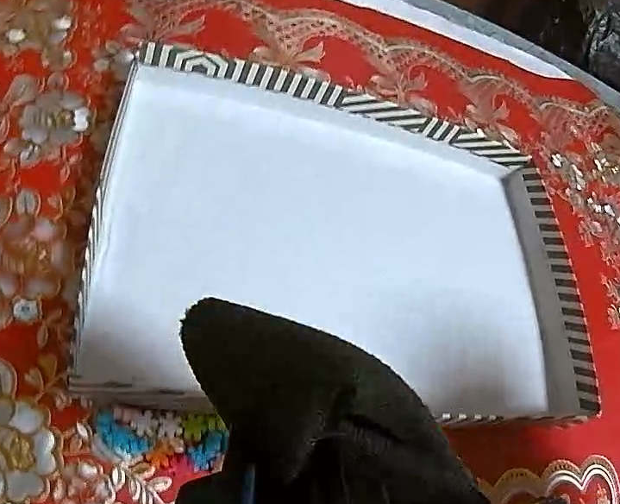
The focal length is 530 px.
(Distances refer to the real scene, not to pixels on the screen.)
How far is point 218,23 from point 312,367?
1.241 ft

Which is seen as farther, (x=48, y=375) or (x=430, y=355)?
(x=430, y=355)

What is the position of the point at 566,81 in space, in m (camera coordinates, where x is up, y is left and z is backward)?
(0.234, -0.344, -0.630)

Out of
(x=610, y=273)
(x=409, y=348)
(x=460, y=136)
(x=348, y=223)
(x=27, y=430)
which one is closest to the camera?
(x=27, y=430)

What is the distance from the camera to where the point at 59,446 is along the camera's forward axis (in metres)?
0.217

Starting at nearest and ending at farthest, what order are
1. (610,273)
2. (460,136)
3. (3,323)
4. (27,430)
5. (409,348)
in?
(27,430) → (3,323) → (409,348) → (460,136) → (610,273)

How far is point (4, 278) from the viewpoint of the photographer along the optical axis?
0.807 feet

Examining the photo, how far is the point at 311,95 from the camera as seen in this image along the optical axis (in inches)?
14.58

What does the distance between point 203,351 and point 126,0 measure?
380 mm

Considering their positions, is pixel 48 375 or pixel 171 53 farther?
pixel 171 53

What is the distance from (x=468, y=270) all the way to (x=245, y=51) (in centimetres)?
24.5

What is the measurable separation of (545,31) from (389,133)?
687 mm

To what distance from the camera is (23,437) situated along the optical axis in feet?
0.695

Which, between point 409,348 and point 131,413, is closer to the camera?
point 131,413

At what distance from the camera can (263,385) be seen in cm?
11.6

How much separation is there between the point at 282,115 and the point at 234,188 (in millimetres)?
82

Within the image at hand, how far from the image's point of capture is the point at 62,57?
0.336m

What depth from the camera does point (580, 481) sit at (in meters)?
0.326

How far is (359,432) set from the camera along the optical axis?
0.120m

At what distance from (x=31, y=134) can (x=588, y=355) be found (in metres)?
0.403

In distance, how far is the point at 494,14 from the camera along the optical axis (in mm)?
987

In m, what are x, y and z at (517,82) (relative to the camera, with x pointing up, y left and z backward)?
(0.207, -0.250, -0.583)

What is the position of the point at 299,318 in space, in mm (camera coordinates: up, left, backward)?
(-38, 6, -300)
